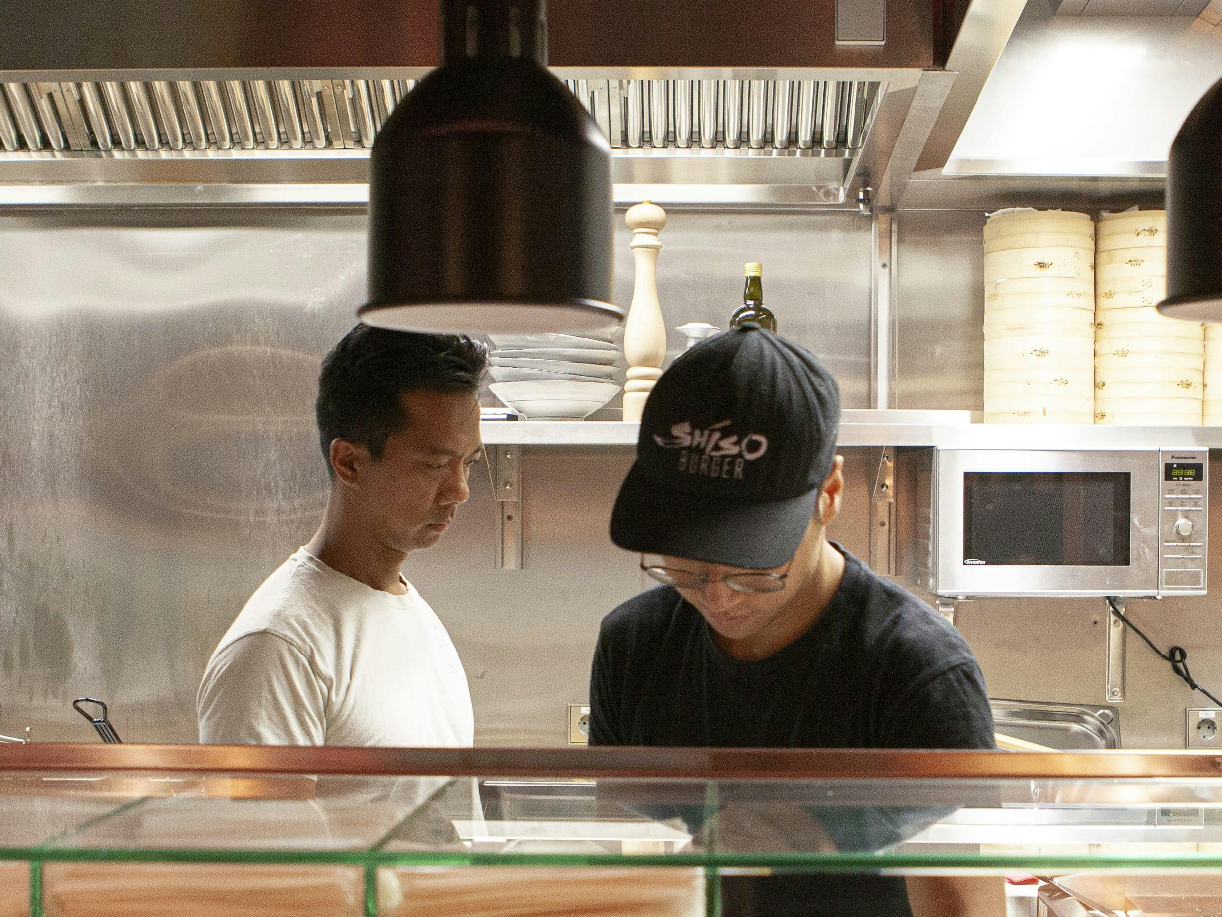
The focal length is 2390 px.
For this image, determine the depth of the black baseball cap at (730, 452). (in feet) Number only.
6.5
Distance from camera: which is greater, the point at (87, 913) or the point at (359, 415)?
point at (359, 415)
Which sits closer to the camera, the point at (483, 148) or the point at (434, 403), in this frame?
point at (483, 148)
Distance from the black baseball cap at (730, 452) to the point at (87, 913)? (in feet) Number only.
2.5
